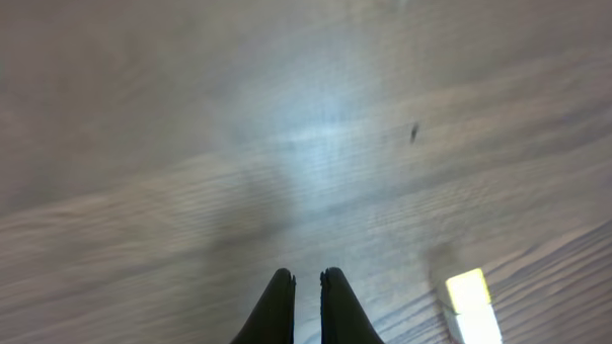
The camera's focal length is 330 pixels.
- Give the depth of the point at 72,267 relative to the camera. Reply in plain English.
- The point at 72,267 is at a depth of 27.2 centimetres.
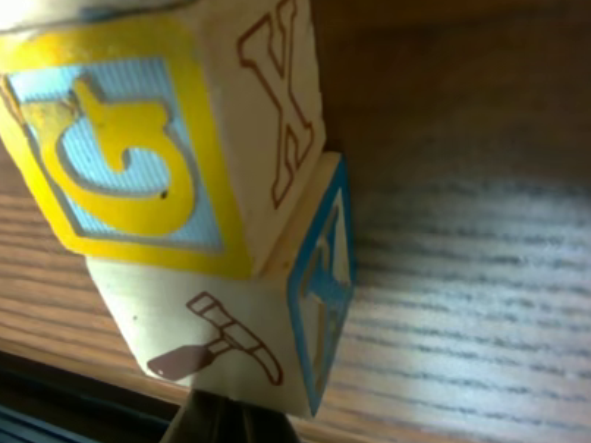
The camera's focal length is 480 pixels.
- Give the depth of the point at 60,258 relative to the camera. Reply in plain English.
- The point at 60,258 is at a depth of 12.4 centimetres.
